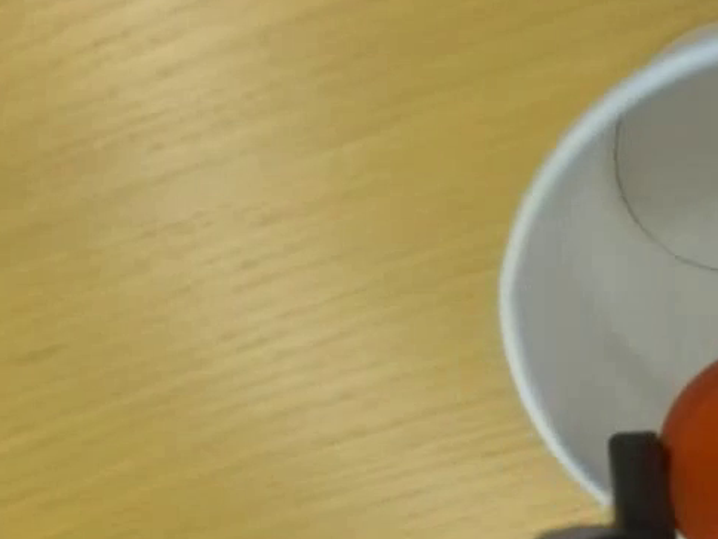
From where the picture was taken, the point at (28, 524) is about 14 inches away.
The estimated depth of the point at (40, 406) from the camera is 13 inches.
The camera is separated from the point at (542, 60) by 10 inches.
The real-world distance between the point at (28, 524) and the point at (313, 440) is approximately 4 inches.
